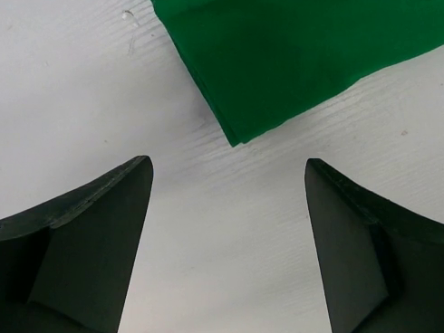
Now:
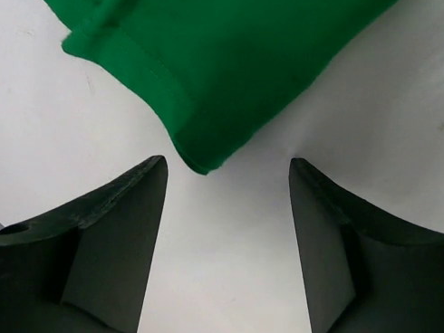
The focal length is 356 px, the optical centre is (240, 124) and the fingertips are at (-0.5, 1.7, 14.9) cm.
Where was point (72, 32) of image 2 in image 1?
[156, 1]
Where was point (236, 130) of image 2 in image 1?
[274, 115]
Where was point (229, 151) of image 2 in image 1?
[261, 131]
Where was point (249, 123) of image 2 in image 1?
[286, 109]
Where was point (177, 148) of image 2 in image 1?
[217, 118]
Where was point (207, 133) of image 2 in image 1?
[246, 113]
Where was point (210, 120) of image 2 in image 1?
[253, 103]
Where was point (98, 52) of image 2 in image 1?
[176, 23]
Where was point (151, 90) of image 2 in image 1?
[209, 67]
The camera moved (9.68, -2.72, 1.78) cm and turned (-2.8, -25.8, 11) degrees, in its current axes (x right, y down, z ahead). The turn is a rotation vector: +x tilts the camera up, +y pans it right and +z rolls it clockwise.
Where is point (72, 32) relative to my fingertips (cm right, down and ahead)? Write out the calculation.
Match in image 1: (156, 1)
Lens distortion: small
Without the rotation = (156, 1) rotated by (2.8, 25.8, -11) degrees = (294, -14)
Parallax in x = 294 - 72 = 222 px
Pixels from centre = 294 - 240 = 54 px
Depth = (focal length × move right - pixels from centre × move ahead) / parallax = (356 × 9.68 - 54 × 1.78) / 222 = (3446.08 - 96.12) / 222 = 3349.96 / 222 = 15.1 cm
Right of the camera ≈ -7.3 cm
Down from the camera ≈ -4.0 cm
From the fingertips = (right, down, depth) - fingertips = (-7.3, -4.0, 15.1) - (-0.5, 1.7, 14.9) = (-6.8, -5.7, 0.2) cm
Between the fingers? no
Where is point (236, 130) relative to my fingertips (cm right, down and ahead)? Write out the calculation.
Match in image 1: (274, 115)
Lens distortion: small
Without the rotation = (274, 115) rotated by (2.8, 25.8, -11) degrees = (451, 70)
Parallax in x = 451 - 236 = 215 px
Pixels from centre = 451 - 240 = 211 px
Depth = (focal length × move right - pixels from centre × move ahead) / parallax = (356 × 9.68 - 211 × 1.78) / 215 = (3446.08 - 375.58) / 215 = 3070.5 / 215 = 14.3 cm
Right of the camera = (x - centre x) × depth / focal length = (236 - 240) × 14.3 / 356 = -0.2 cm
Down from the camera = (y - centre y) × depth / focal length = (130 - 124) × 14.3 / 356 = 0.2 cm
From the fingertips = (right, down, depth) - fingertips = (-0.2, 0.2, 14.3) - (-0.5, 1.7, 14.9) = (0.3, -1.5, -0.6) cm
Between the fingers? maybe
